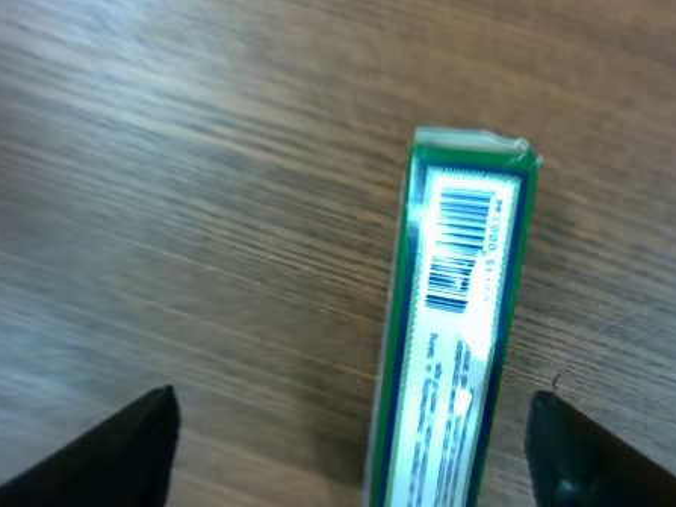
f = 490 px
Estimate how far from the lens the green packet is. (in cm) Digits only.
8.6
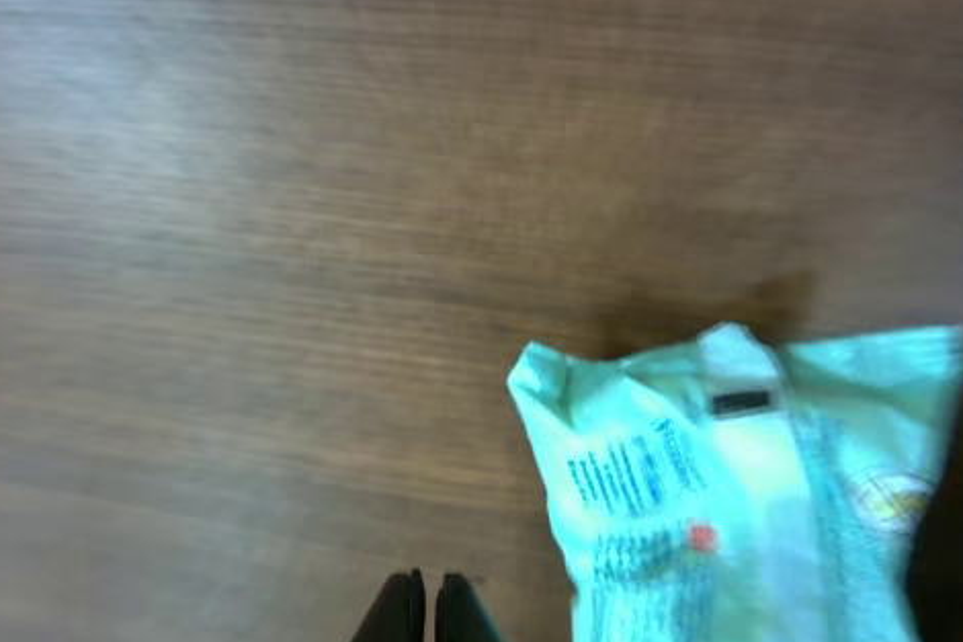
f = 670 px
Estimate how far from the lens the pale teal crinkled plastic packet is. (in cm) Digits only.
11.4
